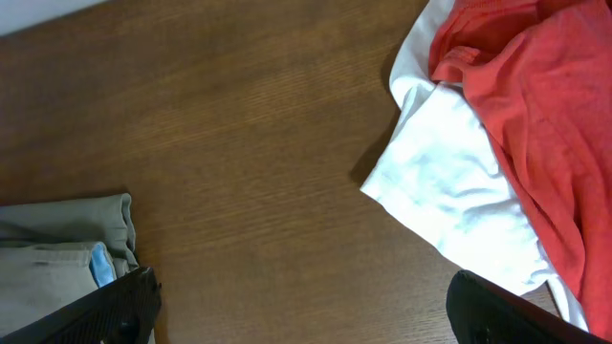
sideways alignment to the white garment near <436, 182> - 0.100 meters to the right
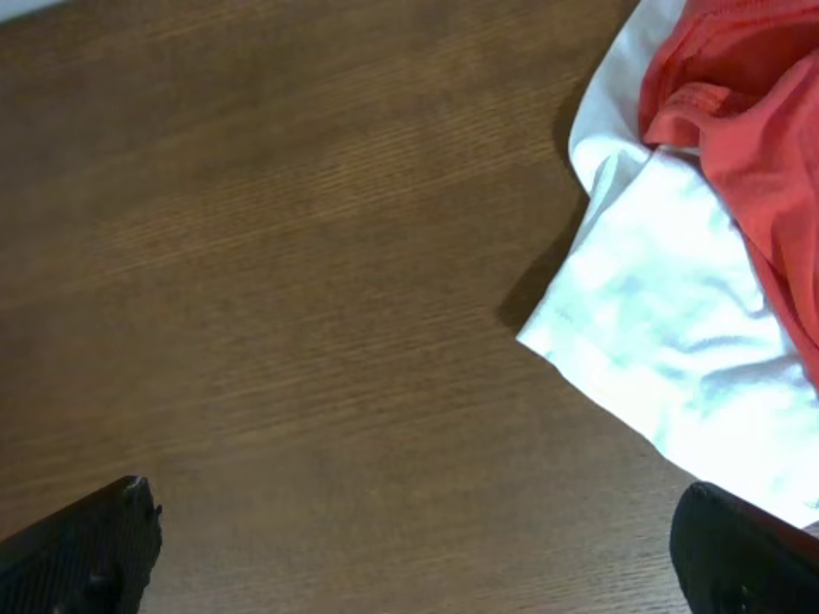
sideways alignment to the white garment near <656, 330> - 0.101 meters to the right
